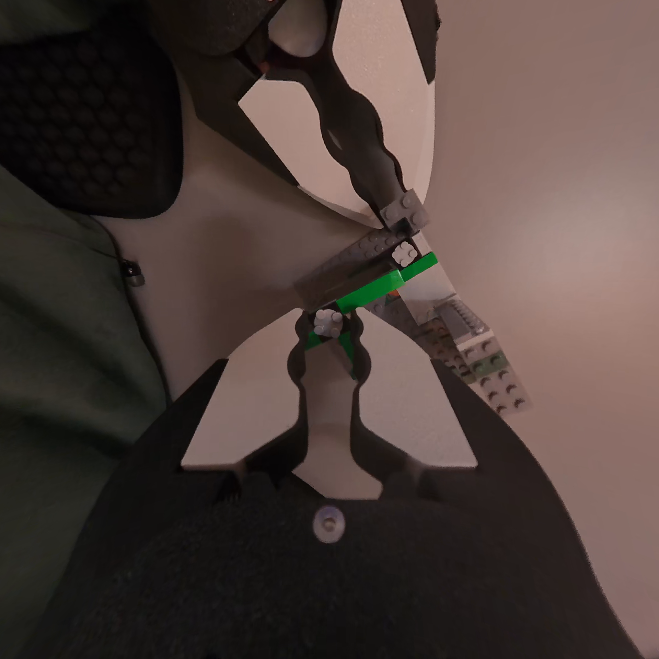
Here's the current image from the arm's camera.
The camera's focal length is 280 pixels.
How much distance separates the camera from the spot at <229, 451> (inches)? 2.6 in.
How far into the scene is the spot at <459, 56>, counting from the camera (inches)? 6.1 in.
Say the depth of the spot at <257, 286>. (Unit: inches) 8.8 in.
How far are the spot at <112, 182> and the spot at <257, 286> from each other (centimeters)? 12.7 cm.
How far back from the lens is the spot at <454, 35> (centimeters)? 15.2 cm.
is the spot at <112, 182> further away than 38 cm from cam No.
